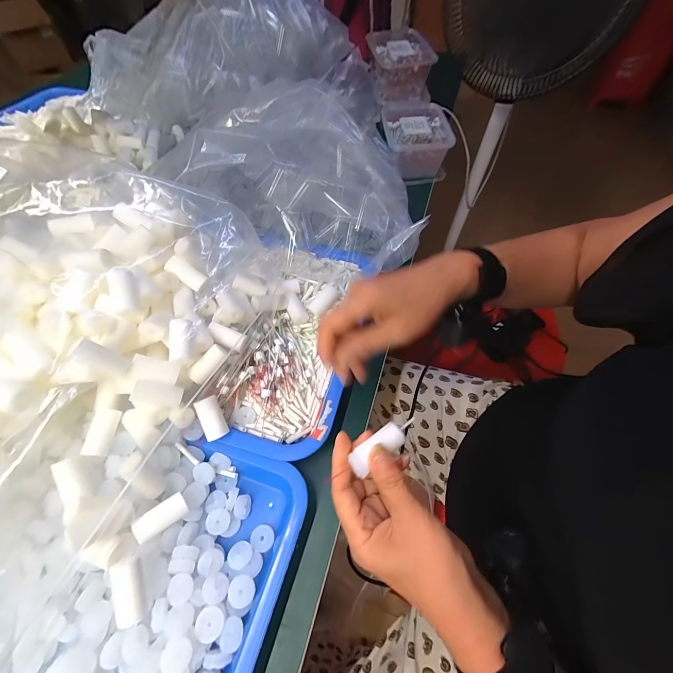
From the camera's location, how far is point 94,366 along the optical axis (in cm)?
25.2

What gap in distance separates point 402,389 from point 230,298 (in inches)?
12.39

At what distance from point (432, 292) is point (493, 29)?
0.79m

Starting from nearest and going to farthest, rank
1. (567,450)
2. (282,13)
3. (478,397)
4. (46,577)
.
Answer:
1. (46,577)
2. (567,450)
3. (478,397)
4. (282,13)

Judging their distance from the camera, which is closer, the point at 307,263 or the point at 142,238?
the point at 142,238

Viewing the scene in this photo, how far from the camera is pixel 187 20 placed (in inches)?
23.43

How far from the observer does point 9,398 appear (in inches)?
8.72

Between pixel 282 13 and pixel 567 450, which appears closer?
pixel 567 450

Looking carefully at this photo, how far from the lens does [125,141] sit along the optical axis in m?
0.54

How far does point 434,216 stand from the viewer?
924 mm

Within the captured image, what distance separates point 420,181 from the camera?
590mm

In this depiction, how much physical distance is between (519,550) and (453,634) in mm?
87

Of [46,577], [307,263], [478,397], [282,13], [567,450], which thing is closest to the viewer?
[46,577]

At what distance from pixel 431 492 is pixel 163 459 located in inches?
16.01

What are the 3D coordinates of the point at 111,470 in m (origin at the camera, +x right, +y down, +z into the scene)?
(-0.208, 0.123, 0.280)

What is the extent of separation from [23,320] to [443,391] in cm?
51.2

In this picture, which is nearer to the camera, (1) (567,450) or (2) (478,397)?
(1) (567,450)

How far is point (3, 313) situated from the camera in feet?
0.84

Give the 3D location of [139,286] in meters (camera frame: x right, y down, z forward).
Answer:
(-0.186, -0.047, 0.286)

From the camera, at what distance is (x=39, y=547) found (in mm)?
249

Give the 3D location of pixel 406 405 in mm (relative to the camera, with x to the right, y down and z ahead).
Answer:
(115, 114, 498)

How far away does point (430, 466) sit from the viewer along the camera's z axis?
0.48m

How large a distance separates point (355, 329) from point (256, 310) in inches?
5.88
